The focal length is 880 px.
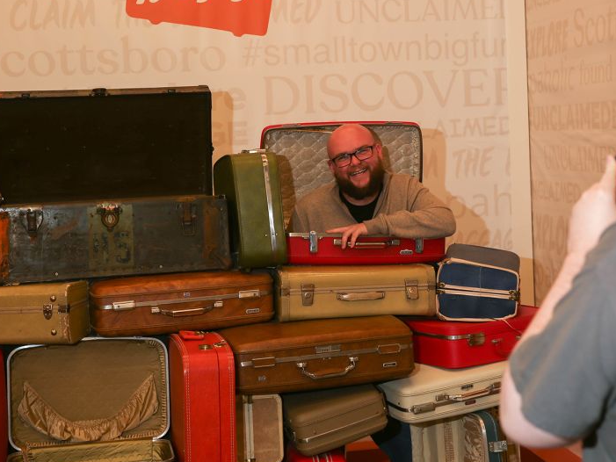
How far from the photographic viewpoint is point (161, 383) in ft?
11.6

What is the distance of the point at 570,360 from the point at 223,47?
13.1 ft

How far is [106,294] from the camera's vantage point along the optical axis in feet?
10.6

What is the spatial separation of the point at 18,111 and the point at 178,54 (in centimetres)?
137

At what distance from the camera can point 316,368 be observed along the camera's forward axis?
10.5 ft

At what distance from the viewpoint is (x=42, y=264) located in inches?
132

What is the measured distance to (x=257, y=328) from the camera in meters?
3.36

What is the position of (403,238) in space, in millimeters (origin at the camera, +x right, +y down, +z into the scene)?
(395, 31, 3596)

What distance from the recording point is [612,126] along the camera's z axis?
409 cm

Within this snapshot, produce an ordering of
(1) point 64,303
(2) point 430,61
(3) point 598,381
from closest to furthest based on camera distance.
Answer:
(3) point 598,381 → (1) point 64,303 → (2) point 430,61

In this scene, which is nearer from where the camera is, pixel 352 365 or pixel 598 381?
pixel 598 381

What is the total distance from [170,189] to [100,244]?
47 cm

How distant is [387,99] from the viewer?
195 inches

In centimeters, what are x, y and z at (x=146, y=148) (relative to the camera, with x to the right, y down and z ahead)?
(-67, -34, 369)

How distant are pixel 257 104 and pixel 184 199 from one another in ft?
5.05

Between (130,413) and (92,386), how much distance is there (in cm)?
18

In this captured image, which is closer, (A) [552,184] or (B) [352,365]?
(B) [352,365]

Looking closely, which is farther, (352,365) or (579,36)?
(579,36)

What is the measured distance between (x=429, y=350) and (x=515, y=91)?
209cm

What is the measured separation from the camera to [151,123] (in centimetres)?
368

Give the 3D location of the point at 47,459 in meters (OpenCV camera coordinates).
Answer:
(-0.97, 0.85, 3.37)

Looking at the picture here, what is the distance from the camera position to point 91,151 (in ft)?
12.0

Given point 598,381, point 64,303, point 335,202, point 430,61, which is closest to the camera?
point 598,381
